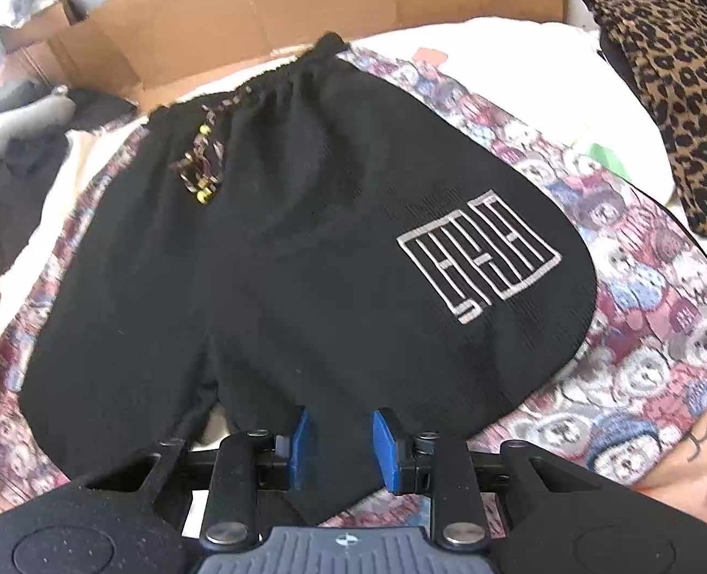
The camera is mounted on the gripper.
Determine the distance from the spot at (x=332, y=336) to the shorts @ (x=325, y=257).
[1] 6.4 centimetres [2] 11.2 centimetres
[1]
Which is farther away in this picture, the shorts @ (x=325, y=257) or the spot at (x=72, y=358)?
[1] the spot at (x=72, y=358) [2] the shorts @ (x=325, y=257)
[1]
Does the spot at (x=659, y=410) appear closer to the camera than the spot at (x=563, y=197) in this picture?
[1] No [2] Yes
[2]
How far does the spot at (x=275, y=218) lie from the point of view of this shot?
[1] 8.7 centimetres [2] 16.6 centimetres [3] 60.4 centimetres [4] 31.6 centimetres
[4]
